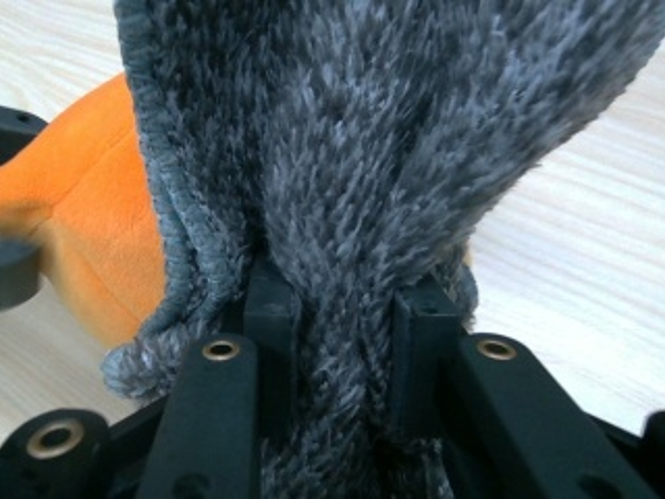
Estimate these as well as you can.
Is the orange plush toy at x=92, y=227 at a shallower depth than point x=213, y=260?

nope

How much is the distance from point x=395, y=59 to the orange plush toy at x=92, y=227?

10.2 centimetres

please estimate depth for the grey fuzzy cloth at x=373, y=156

7.3 centimetres

